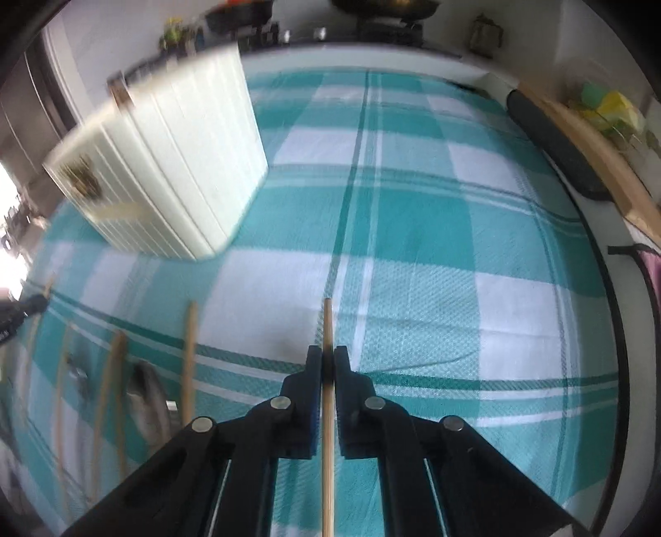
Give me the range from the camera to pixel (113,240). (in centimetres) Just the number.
17.3

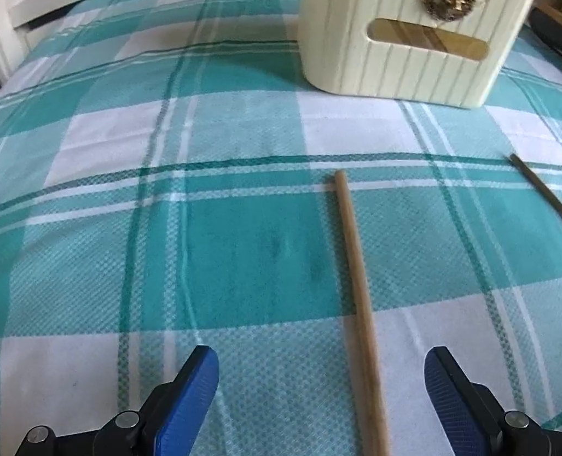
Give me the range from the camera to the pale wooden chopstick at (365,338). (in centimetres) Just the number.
13.6

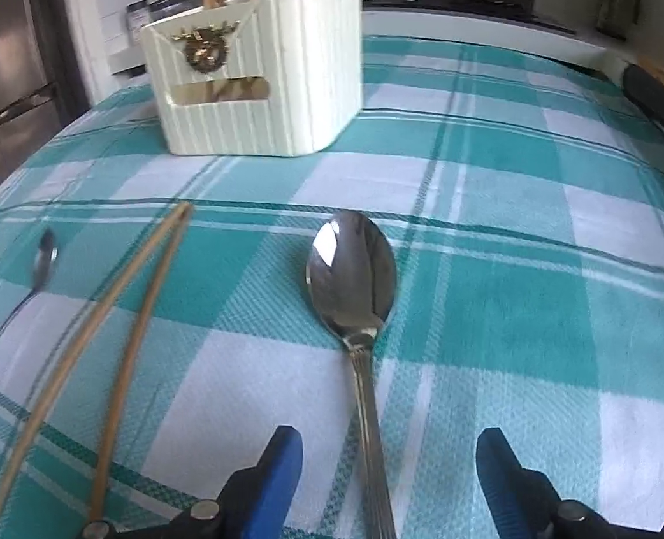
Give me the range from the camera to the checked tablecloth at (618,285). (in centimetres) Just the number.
17.3

